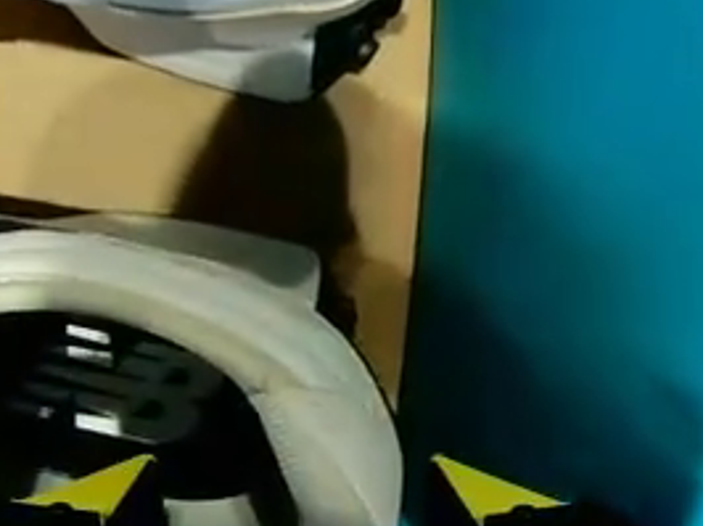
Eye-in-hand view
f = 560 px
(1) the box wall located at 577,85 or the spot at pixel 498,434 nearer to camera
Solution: The box wall located at 577,85 is closer.
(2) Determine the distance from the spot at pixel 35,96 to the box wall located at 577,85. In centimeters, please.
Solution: Around 16.1 cm, point to point.
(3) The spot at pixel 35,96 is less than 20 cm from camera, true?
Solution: yes
